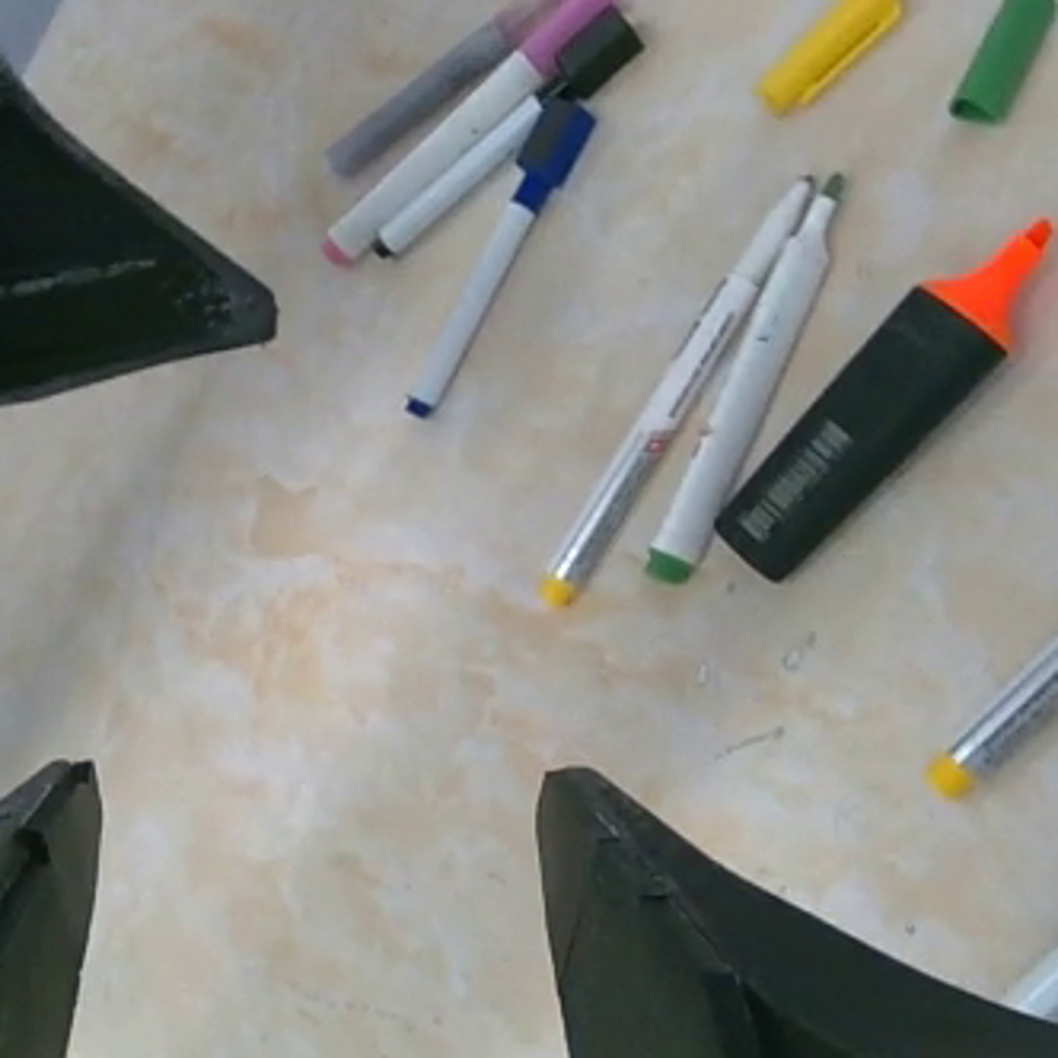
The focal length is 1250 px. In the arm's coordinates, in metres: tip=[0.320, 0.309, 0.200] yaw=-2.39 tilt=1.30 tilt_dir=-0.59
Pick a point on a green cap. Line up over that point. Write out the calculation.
Green cap: at (1005, 55)
Going straight down, the gripper lands at: (840, 915)
Error right in the image ~ 0.071 m
Error up in the image ~ 0.192 m
Image right, in the arm's axes = (cos(yaw), sin(yaw)) = (cos(-2.39), sin(-2.39)) = (-0.731, -0.683)
Image up, in the arm's axes = (-sin(yaw), cos(yaw)) = (0.683, -0.731)
Move = error right * image right + error up * image up = 0.071 * (-0.731, -0.683) + 0.192 * (0.683, -0.731) = (0.079, -0.189) m
New position = tip + move = (0.320, 0.309) + (0.079, -0.189) = (0.399, 0.120) m
Length of the move = sqrt(0.079**2 + (-0.189)**2) = 0.205 m
Lined up to begin with (within 0.02 m)? 0.205 >= 0.02, so no
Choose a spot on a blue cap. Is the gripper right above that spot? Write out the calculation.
Blue cap: at (552, 151)
Going straight down, the gripper lands at: (840, 915)
Error right in the image ~ -0.049 m
Error up in the image ~ 0.225 m
Image right, in the arm's axes = (cos(yaw), sin(yaw)) = (cos(-2.39), sin(-2.39)) = (-0.731, -0.683)
Image up, in the arm's axes = (-sin(yaw), cos(yaw)) = (0.683, -0.731)
Move = error right * image right + error up * image up = -0.049 * (-0.731, -0.683) + 0.225 * (0.683, -0.731) = (0.189, -0.131) m
New position = tip + move = (0.320, 0.309) + (0.189, -0.131) = (0.509, 0.178) m
Length of the move = sqrt(0.189**2 + (-0.131)**2) = 0.230 m
Lined up (within 0.02 m)? 0.230 >= 0.02, so no
